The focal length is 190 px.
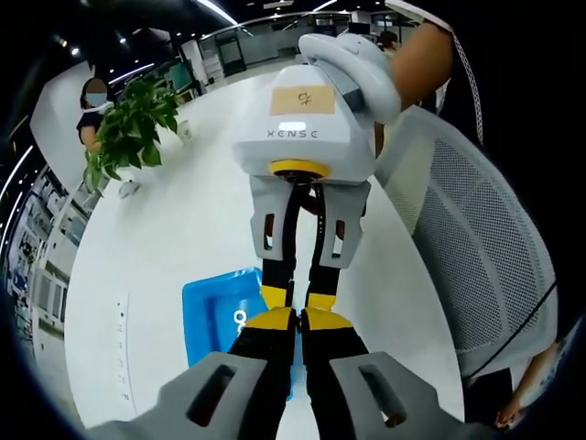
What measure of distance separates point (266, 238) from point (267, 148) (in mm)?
86

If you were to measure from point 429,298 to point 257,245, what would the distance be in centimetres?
24.5

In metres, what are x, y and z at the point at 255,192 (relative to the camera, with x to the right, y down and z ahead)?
(-0.031, -0.021, 0.140)

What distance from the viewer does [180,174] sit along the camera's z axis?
1.620 feet

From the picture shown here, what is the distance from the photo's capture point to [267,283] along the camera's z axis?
0.143m

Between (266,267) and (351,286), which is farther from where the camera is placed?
(351,286)

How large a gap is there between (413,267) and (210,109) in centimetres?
112.0

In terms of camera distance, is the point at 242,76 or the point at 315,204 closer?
the point at 315,204

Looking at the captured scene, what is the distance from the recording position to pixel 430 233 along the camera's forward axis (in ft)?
0.918

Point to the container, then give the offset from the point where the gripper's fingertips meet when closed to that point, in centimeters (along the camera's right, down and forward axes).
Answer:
(209, 313), offset (-13.5, 8.0, 13.1)

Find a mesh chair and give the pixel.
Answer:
(485,248)

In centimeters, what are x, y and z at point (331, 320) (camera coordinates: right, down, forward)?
(1.8, 5.1, 8.9)

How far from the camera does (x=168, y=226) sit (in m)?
0.374

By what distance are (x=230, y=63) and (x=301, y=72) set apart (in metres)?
6.434

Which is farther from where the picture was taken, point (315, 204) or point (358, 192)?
point (315, 204)

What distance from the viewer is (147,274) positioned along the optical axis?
30.6 centimetres

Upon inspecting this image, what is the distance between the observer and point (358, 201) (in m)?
0.129

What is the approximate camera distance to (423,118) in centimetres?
24.2

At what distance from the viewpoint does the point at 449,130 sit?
205 millimetres
